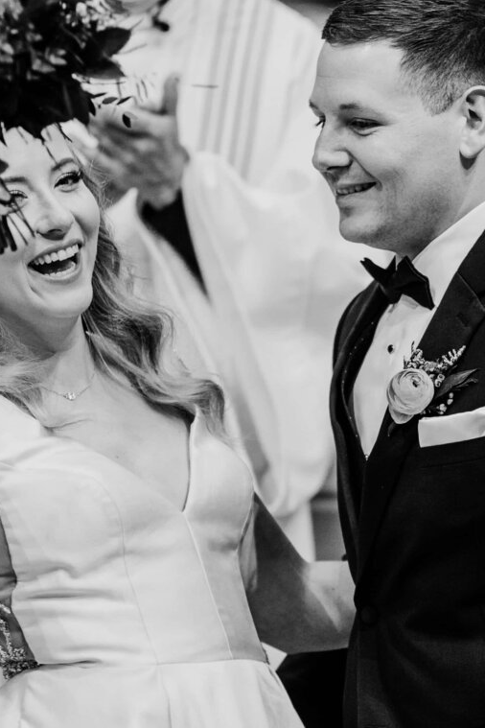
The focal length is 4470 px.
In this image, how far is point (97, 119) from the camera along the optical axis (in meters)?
6.28

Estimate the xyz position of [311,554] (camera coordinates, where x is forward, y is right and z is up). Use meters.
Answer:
(7.33, 0.11, -0.31)

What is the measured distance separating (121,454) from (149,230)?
212 cm

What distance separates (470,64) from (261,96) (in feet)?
10.7

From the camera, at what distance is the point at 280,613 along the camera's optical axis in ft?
17.0

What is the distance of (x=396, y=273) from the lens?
4.43 meters

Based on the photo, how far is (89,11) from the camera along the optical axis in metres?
4.01

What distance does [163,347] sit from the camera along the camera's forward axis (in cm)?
513

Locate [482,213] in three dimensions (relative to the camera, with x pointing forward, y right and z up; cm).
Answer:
(436, 23, 15)

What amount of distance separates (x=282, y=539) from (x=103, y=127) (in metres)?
1.31

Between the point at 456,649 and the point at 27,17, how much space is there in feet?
2.68

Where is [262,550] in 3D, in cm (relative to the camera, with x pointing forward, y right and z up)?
(520, 2, -22)

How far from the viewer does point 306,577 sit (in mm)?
5183

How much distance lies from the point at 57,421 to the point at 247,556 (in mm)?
465

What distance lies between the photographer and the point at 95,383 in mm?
4903

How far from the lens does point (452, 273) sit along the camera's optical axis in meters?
4.33

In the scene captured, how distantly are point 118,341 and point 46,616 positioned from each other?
20.5 inches

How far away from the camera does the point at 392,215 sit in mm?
4327
